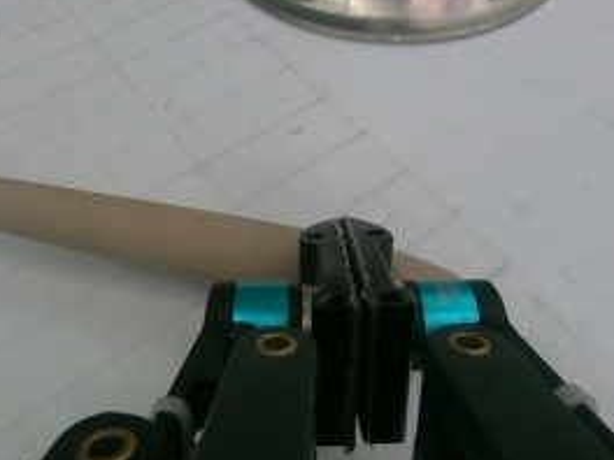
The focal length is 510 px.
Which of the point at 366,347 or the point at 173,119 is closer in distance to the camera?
the point at 366,347

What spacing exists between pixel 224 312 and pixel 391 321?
2.5cm

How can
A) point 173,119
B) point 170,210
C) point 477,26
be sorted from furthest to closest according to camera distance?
point 477,26, point 173,119, point 170,210

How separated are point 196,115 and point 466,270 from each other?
9.5 centimetres

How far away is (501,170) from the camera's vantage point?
0.486 ft

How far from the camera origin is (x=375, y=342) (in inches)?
2.89

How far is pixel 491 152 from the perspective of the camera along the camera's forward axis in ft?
0.498

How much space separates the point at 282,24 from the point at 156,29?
1.83 inches

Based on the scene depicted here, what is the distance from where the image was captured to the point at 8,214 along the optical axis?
0.383 ft

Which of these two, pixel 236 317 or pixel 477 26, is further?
pixel 477 26

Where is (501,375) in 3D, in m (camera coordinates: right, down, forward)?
(0.024, 0.018, 0.062)

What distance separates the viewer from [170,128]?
6.24 inches

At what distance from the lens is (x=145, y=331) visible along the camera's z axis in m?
0.121

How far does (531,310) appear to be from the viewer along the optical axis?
0.124 m

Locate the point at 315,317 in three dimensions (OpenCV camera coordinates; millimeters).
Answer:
(1, 13, 74)

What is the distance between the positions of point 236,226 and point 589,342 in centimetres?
8.6

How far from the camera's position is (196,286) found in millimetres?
126

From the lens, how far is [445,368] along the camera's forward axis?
6.4cm

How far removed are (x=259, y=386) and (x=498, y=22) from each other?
0.172 metres

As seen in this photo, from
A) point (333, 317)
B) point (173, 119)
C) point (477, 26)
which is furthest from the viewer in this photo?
point (477, 26)

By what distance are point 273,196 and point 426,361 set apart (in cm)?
8.4

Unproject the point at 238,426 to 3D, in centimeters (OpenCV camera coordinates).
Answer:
(-0.7, 2.1, 5.3)

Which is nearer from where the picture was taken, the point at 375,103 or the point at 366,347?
the point at 366,347
